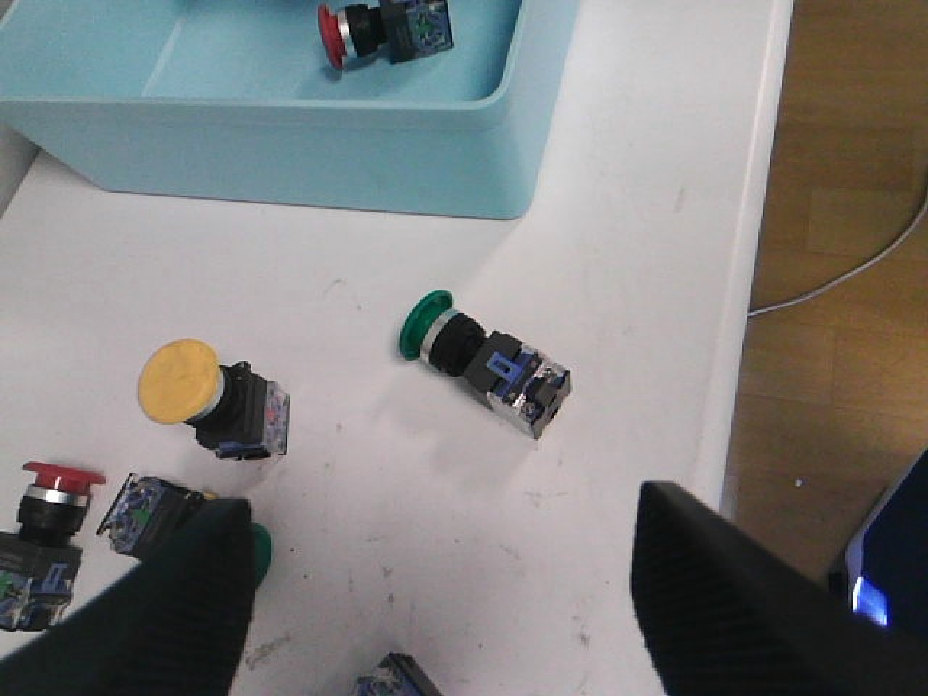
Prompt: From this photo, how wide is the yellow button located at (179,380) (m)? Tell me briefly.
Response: Best guess: 0.036 metres.

